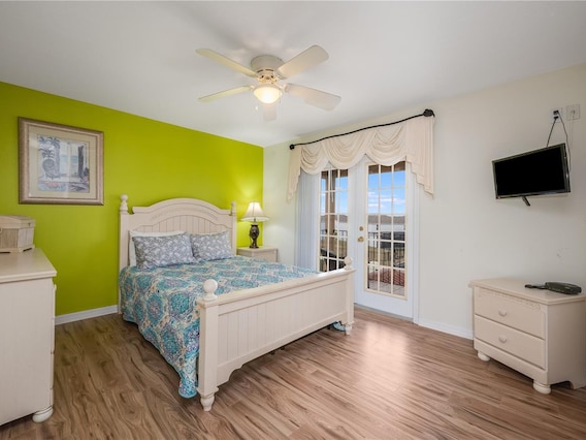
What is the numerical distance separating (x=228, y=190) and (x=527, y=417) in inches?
161

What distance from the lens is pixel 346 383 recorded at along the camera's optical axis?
2.10m

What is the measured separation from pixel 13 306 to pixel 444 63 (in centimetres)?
333

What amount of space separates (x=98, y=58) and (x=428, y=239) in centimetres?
351

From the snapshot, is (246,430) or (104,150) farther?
(104,150)

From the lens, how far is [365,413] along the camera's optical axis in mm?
1785

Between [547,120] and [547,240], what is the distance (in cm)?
102

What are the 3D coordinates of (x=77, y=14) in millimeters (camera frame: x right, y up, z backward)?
(-1349, 1286, -1801)

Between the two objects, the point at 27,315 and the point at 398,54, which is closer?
the point at 27,315

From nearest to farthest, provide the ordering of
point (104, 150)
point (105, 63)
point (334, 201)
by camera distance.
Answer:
1. point (105, 63)
2. point (104, 150)
3. point (334, 201)

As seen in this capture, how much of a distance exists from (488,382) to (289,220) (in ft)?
10.5

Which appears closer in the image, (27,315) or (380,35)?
(27,315)

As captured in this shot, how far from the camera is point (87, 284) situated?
3247 millimetres

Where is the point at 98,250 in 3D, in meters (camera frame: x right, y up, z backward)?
(-2.25, -0.35, -3.33)

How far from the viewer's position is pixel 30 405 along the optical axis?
163 centimetres

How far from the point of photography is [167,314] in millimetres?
2146

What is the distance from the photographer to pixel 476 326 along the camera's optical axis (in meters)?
2.49

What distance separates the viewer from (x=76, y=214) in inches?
125

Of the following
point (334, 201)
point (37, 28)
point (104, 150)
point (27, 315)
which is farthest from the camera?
point (334, 201)

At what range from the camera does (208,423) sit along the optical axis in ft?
5.53

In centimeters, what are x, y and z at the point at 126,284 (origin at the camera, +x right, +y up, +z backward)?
(-179, -69, -309)

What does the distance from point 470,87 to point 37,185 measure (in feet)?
14.4

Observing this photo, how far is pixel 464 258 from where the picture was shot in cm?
292
